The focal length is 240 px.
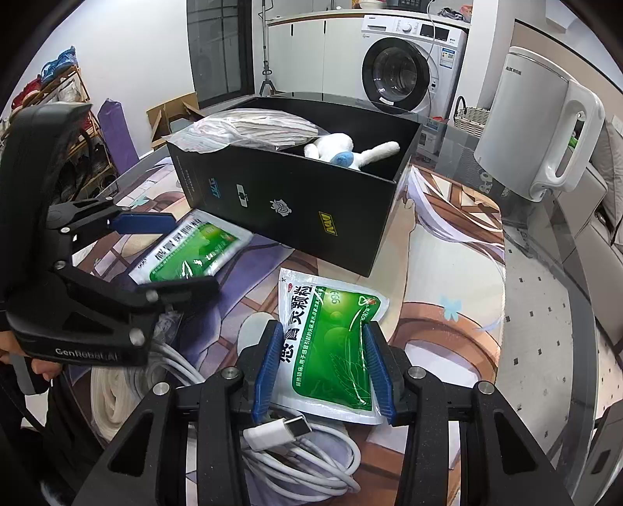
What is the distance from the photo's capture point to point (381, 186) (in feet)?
0.339

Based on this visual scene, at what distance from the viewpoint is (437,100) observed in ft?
2.961

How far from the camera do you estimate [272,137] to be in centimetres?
15.8

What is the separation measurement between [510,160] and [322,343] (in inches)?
14.14

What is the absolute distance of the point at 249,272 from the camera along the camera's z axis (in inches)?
6.18

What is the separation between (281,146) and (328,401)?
0.175 m

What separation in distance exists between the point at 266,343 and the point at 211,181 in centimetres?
12.0

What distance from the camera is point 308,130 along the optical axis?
0.574 feet

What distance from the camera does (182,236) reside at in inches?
6.50

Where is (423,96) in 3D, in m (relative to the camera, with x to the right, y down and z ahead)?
(0.494, -0.850, 0.867)

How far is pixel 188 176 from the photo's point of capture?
155mm

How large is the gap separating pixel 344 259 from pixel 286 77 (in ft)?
7.524

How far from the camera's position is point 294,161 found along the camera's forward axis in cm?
11.2

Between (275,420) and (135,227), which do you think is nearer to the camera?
(275,420)

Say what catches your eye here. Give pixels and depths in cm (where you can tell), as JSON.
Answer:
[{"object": "black box", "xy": [296, 210], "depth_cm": 13.9}, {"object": "coiled rope", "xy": [113, 393]}, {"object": "white-and-blue plush toy", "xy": [339, 152]}, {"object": "bagged white cloth", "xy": [249, 127], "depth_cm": 14.2}, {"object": "white USB cable", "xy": [296, 448]}, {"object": "white kettle", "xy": [541, 125]}]

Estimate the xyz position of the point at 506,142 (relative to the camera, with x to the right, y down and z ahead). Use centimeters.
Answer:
(26.7, -18.5, 23.2)

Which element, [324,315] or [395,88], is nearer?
[324,315]

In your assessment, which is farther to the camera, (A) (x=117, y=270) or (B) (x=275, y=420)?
(A) (x=117, y=270)
